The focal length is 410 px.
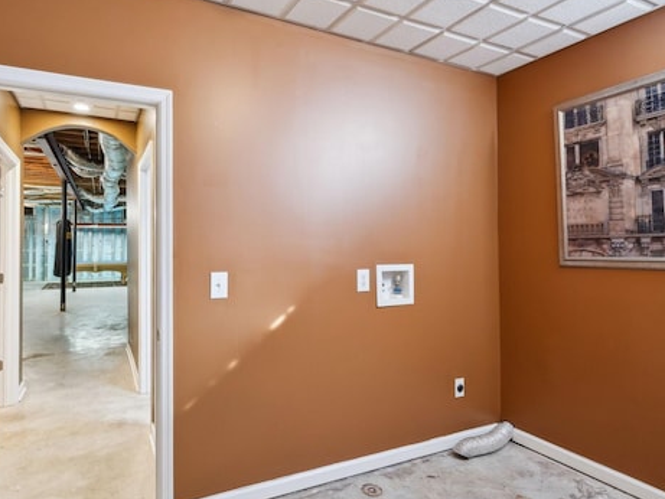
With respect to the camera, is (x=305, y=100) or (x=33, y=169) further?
(x=33, y=169)

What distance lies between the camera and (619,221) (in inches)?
98.9

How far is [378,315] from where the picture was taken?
259 centimetres

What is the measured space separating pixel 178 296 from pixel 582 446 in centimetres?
256

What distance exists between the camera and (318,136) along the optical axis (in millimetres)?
2388

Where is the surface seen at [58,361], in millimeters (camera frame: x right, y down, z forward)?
(-3372, 1372, 4621)

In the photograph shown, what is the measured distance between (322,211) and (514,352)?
5.78ft

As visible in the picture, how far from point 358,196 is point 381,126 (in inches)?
19.1

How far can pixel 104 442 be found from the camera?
8.92 ft

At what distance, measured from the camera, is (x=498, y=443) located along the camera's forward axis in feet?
9.30

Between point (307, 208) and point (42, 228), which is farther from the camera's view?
point (42, 228)

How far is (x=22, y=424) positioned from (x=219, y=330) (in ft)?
7.38

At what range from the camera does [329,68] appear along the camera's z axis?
8.01 ft

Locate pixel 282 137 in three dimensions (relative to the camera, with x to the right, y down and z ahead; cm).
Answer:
(-29, -61, 226)

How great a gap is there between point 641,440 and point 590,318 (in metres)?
0.68

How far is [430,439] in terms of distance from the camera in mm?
2781

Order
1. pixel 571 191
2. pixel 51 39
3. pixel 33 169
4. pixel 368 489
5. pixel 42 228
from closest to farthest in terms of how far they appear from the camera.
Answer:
pixel 51 39, pixel 368 489, pixel 571 191, pixel 33 169, pixel 42 228

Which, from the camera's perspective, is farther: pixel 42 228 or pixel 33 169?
pixel 42 228

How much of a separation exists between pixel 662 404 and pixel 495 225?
1385 mm

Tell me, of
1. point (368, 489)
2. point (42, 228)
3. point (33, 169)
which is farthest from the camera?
point (42, 228)

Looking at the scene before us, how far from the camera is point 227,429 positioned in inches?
80.4

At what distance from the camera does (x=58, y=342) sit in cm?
557

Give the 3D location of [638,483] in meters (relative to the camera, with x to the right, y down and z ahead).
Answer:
(1.63, 1.27, 2.39)
